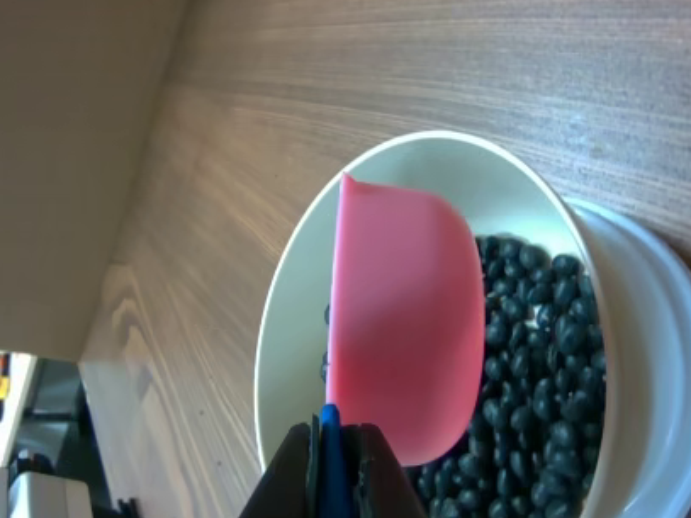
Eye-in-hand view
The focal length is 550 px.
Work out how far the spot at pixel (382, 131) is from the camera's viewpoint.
38 cm

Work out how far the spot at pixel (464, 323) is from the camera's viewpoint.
13 cm

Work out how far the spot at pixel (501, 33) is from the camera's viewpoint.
31 cm

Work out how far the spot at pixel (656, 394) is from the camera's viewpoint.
18 cm

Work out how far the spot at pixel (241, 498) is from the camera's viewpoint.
44 cm

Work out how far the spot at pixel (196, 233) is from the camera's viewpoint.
62 cm

